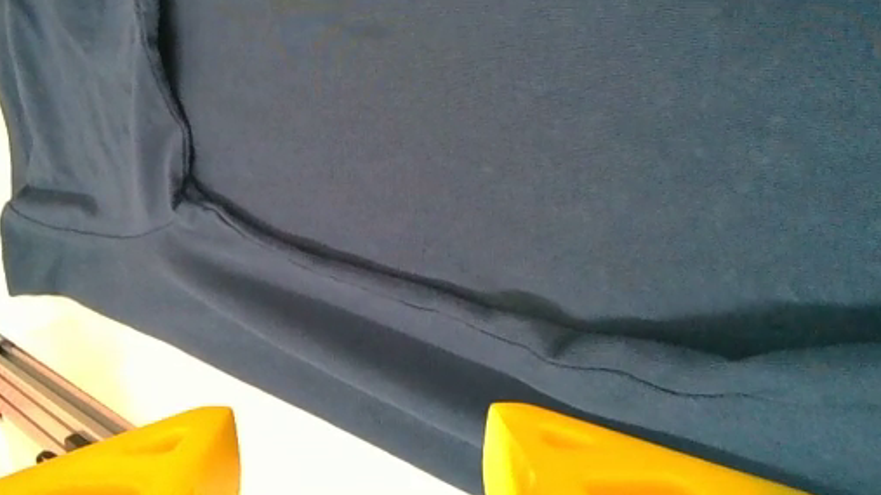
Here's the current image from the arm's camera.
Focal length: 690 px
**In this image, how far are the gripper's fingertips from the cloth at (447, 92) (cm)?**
Approximately 14 cm.

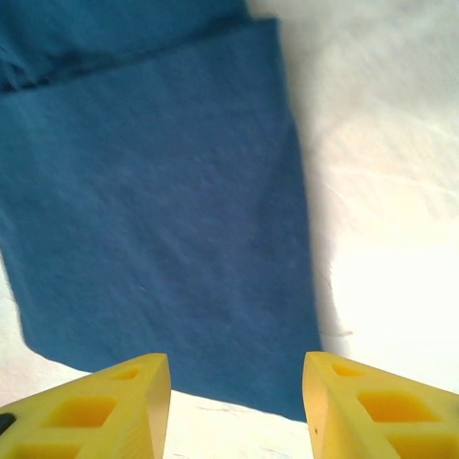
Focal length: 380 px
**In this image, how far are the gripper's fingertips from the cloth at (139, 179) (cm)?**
Approximately 12 cm.

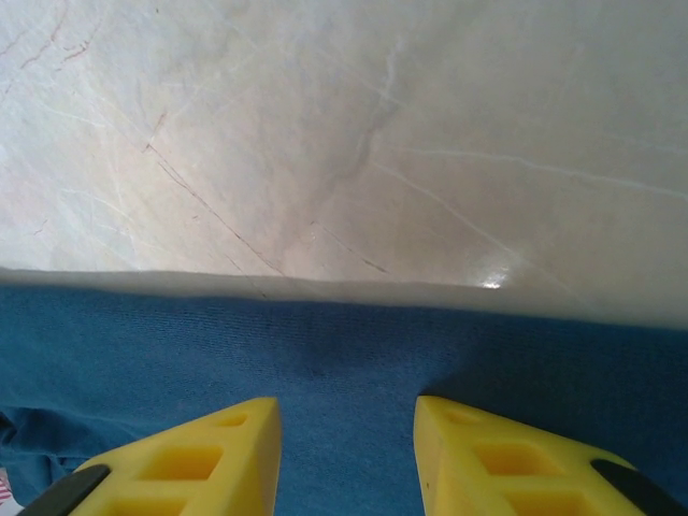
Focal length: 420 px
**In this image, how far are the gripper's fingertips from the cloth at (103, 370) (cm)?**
Approximately 10 cm.

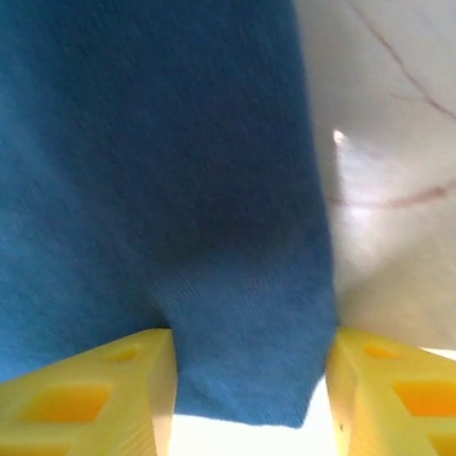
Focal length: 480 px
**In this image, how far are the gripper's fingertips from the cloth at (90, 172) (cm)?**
Approximately 5 cm.

